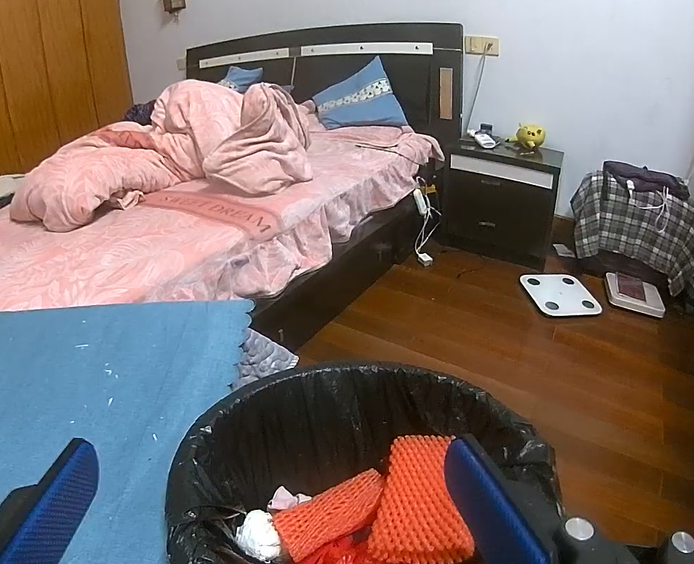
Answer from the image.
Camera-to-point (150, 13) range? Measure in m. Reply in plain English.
The depth is 2.75 m.
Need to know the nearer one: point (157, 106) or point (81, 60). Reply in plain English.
Going with point (157, 106).
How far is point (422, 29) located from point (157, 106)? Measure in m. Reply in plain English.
1.33 m
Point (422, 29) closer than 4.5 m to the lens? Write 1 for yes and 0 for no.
1
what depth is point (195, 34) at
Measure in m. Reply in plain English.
Roughly 2.64 m from the viewpoint.
